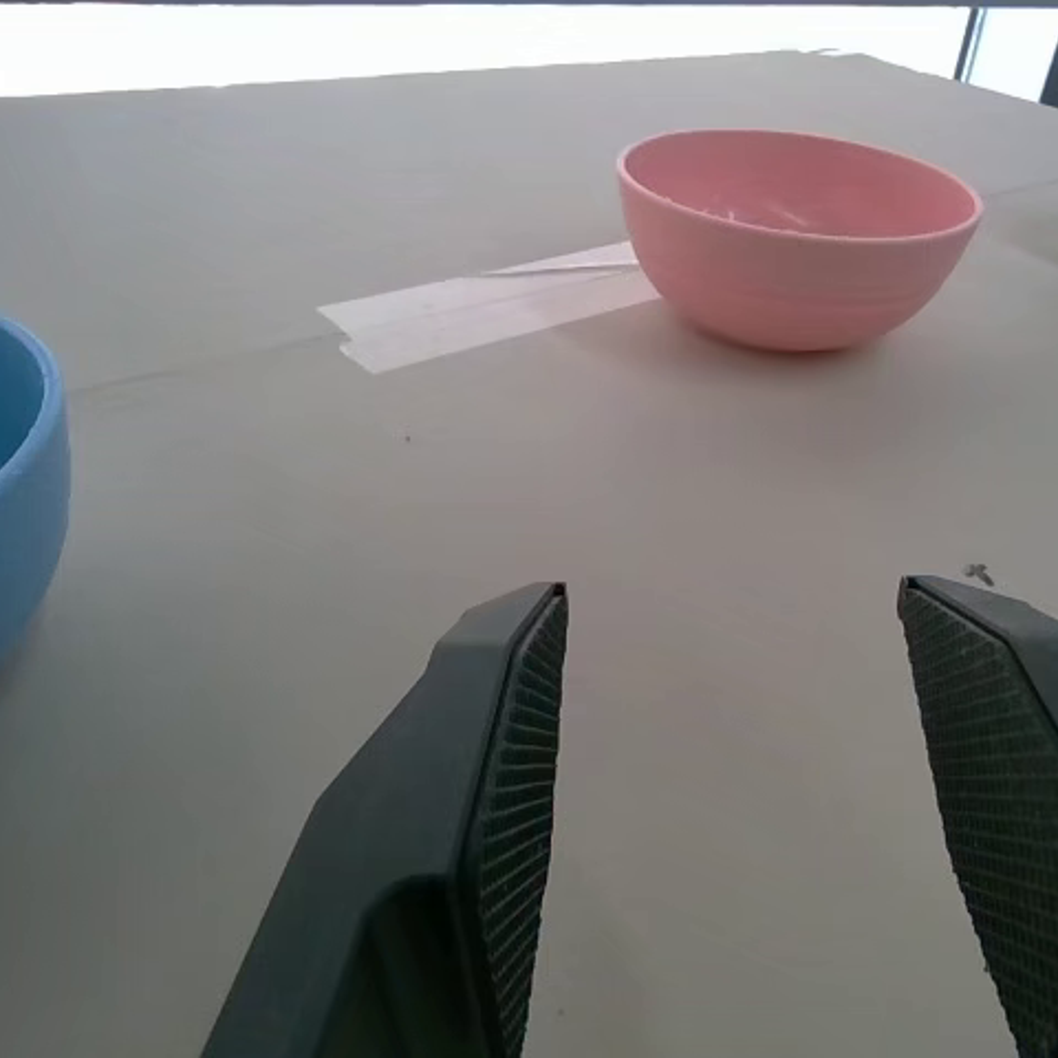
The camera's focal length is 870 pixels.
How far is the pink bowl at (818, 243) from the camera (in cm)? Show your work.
Real size: about 12.0 cm
Endpoints: (628, 228), (959, 255)
Size in the image = sqrt((959 - 628)^2 + (255 - 228)^2) = 332 px
Distance from the camera = focal length * real size / size in the image = 870 * 12.0 / 332 = 31.4 cm
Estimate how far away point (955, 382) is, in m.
0.33
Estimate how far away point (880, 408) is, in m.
0.31
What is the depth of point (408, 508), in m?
0.25
